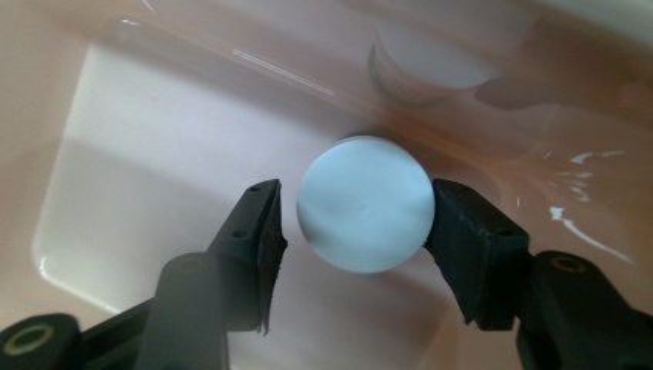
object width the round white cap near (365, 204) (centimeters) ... 4
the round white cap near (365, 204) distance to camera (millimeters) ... 89
